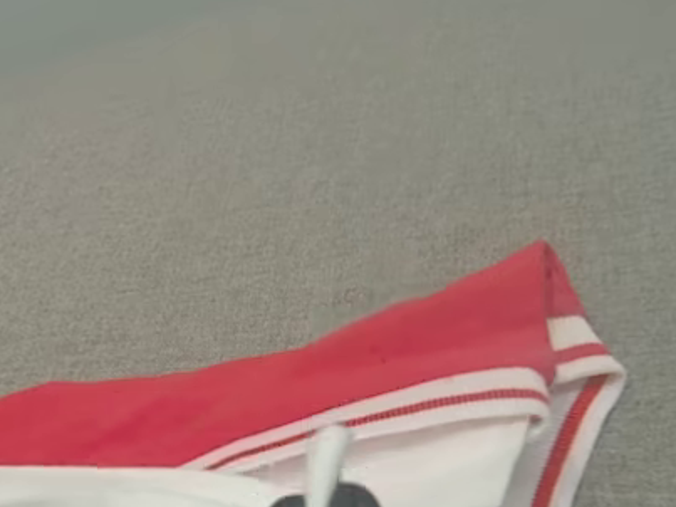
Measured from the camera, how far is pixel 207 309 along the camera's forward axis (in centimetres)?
24.1

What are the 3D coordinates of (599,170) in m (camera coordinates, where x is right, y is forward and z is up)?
(0.070, 0.231, 0.022)

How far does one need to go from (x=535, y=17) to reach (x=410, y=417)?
0.621 ft

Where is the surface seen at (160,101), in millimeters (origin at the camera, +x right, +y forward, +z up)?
(-74, 352, 62)

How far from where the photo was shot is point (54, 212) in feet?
1.05

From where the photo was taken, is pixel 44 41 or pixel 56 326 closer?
pixel 56 326

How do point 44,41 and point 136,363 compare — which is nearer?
point 136,363

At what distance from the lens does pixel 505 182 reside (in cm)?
23.9

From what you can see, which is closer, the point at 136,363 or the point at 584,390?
the point at 584,390

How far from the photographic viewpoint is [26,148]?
0.38 m

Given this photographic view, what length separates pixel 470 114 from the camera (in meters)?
0.27

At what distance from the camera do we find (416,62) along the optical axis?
0.30m

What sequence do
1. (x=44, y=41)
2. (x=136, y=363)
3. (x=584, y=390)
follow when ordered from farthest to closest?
(x=44, y=41) > (x=136, y=363) > (x=584, y=390)

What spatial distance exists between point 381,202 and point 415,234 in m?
0.02

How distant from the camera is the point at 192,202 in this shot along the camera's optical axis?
11.21 inches

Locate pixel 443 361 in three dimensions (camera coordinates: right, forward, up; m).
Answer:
(0.022, 0.177, -0.023)

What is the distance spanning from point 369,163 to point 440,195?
32mm

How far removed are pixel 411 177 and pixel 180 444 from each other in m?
0.11

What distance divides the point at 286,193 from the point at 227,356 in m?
0.07

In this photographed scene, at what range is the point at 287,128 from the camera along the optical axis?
299 mm

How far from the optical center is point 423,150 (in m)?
0.26

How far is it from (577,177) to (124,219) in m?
0.15

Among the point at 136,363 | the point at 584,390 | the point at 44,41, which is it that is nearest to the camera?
the point at 584,390
